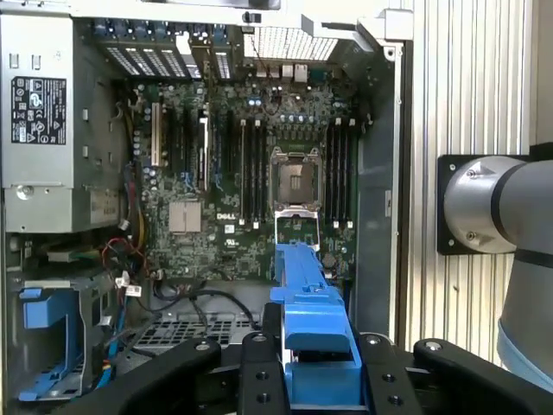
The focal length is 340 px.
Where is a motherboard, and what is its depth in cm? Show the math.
Position in the image: (246, 164)
Endpoints: (142, 178), (355, 178)
Apparent size = 355 - 142 = 213 px
True size: about 30.8 cm
Distance = focal length * true size / apparent size = 340 * 30.8 / 213 = 49.2 cm
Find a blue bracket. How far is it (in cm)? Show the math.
Position in the image: (317, 326)
Endpoints: (284, 330), (348, 319)
Apparent size = sqrt((348 - 284)^2 + (330 - 319)^2) = 65 px
True size: about 2.1 cm
Distance = focal length * true size / apparent size = 340 * 2.1 / 65 = 11.0 cm
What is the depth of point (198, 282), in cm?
50.3
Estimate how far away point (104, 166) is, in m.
0.408
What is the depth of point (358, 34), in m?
0.366
